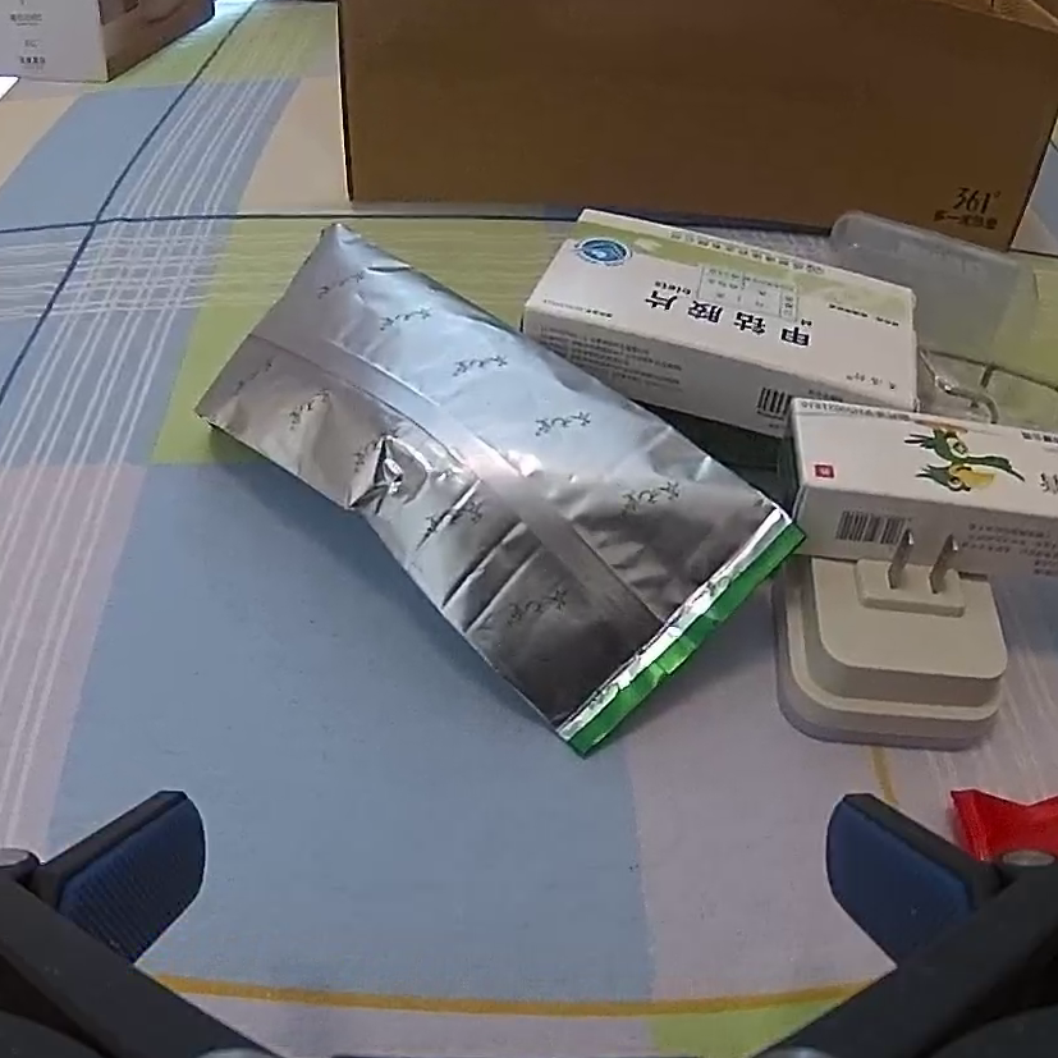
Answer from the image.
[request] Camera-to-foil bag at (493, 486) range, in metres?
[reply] 0.244 m.
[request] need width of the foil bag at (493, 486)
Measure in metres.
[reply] 0.074 m.
